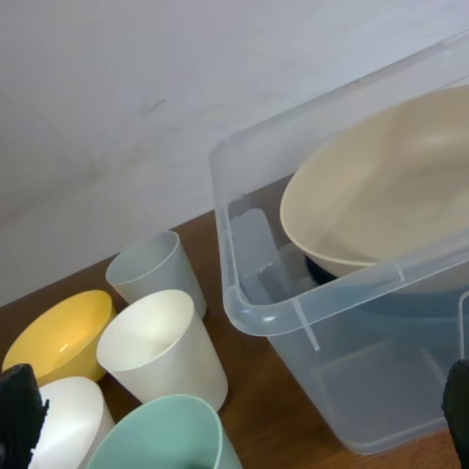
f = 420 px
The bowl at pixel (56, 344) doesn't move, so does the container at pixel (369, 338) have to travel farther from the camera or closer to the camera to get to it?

Farther.

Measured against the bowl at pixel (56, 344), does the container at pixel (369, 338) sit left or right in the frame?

Right.

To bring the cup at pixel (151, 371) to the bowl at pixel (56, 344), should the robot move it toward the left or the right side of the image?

Left.

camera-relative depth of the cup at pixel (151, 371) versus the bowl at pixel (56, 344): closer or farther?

Closer.

